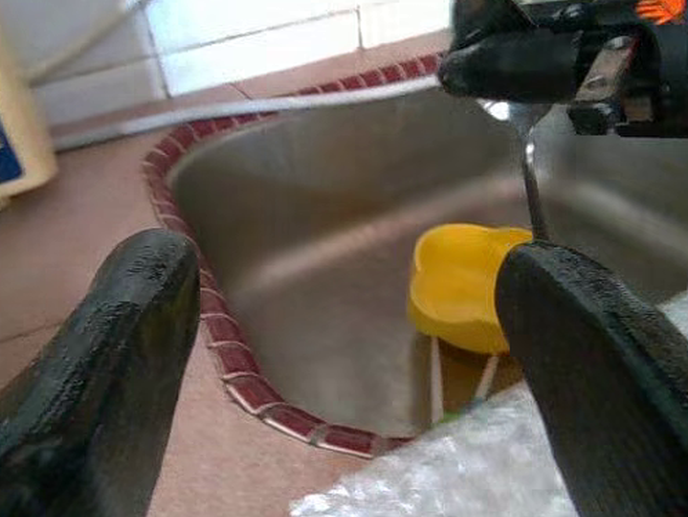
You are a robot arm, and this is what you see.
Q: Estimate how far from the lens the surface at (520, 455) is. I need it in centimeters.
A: About 13.8 cm.
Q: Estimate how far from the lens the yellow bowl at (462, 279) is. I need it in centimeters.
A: About 42.4 cm.
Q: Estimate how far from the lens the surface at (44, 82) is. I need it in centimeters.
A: About 42.2 cm.
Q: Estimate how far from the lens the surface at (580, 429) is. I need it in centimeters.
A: About 8.0 cm.
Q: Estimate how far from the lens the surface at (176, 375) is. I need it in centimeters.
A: About 8.7 cm.
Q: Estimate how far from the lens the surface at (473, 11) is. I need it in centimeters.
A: About 23.9 cm.
